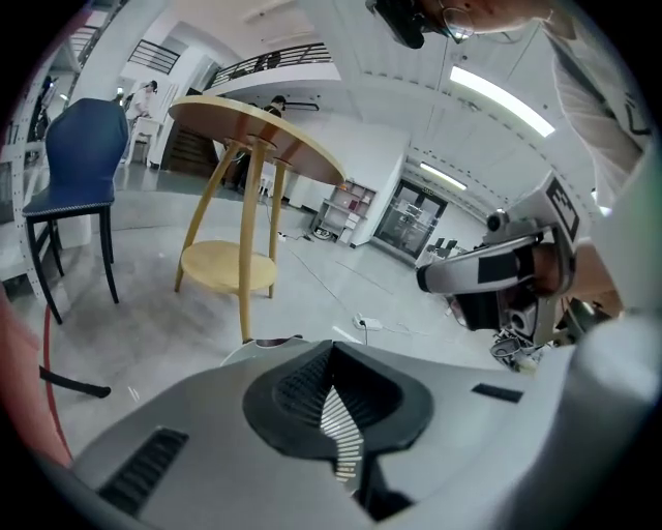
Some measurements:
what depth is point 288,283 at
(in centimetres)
113.7
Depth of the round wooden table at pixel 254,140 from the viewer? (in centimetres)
30.5
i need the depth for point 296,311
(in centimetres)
90.8
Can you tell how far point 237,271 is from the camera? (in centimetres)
51.4
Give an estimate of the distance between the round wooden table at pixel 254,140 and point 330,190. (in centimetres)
323.0
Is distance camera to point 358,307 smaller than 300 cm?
Yes
